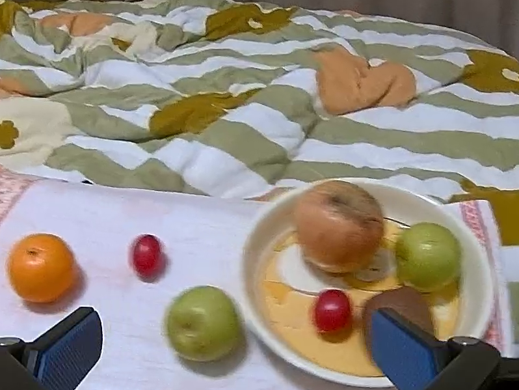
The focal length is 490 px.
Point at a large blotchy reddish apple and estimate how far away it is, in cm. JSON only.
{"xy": [340, 226], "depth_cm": 34.4}
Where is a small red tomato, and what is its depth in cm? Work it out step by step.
Location: (332, 310)
Opposite edges: (312, 312), (352, 312)
Span in the image = 352 - 312 = 40 px
Actual span: about 2.8 cm
Distance from the camera = focal length * actual span / span in the image = 490 * 2.8 / 40 = 34.3 cm
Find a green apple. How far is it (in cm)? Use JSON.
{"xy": [428, 255], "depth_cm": 33.7}
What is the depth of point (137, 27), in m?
1.187
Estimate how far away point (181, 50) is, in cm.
117.2
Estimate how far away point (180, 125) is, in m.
0.878
